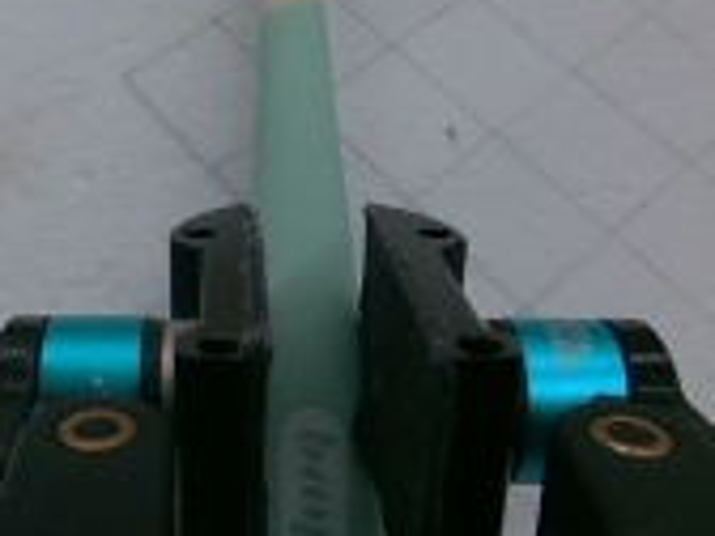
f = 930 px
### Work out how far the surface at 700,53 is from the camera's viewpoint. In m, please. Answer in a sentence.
The surface at 700,53 lies at roughly 0.17 m from the camera.

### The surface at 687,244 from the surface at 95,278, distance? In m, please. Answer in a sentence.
From the surface at 687,244 to the surface at 95,278 it is 0.09 m.

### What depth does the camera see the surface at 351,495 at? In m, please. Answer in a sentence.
The z-distance from the camera to the surface at 351,495 is 0.09 m.

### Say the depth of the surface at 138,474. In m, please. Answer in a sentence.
The surface at 138,474 has a depth from the camera of 0.06 m.

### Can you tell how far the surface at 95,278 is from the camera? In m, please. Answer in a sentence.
From where the picture was taken, the surface at 95,278 is about 0.13 m away.

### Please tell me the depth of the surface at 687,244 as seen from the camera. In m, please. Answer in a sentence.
Measured from the camera, the surface at 687,244 is 0.15 m away.

